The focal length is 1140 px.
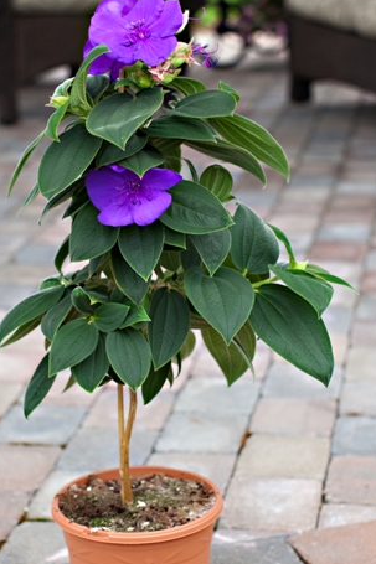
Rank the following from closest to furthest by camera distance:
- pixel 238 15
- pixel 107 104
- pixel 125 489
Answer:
1. pixel 107 104
2. pixel 125 489
3. pixel 238 15

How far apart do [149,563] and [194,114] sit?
56 cm

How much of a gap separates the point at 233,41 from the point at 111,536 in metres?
6.66

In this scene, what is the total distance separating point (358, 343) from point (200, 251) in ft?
4.27

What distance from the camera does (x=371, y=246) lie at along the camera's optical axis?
3.31m

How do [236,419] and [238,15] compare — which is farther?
[238,15]

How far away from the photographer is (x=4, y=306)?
2.86 m

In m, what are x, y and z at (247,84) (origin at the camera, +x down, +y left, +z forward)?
(-1.05, -0.32, 6.08)

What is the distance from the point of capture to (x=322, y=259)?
318 cm

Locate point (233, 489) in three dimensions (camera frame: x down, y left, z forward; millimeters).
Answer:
(348, -77, 1932)

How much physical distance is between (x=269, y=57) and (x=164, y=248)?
229 inches

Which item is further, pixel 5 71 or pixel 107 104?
pixel 5 71

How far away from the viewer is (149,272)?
4.14 ft

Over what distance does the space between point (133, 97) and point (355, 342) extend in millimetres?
1422

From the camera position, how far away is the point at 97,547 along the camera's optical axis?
1.43 metres

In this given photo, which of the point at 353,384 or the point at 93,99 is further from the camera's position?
the point at 353,384

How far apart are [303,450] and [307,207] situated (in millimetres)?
1787

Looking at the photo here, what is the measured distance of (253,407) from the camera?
2270 mm

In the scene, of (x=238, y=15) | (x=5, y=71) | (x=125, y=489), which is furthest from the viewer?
(x=238, y=15)

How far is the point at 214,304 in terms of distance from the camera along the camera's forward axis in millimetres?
1321

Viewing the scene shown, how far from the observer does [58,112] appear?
49.4 inches

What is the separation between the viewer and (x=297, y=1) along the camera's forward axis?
203 inches

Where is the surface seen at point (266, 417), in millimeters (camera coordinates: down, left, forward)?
(261, -150, 2218)
